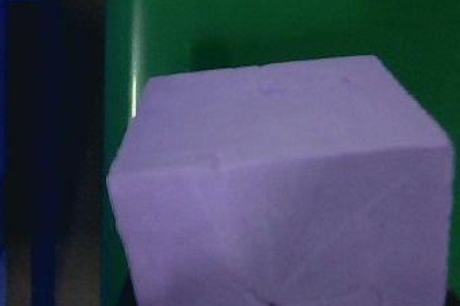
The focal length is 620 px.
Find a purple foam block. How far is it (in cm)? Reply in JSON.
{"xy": [288, 224], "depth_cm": 11.9}
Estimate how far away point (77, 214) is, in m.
0.270
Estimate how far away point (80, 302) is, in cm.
12.9
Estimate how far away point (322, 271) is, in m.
0.122
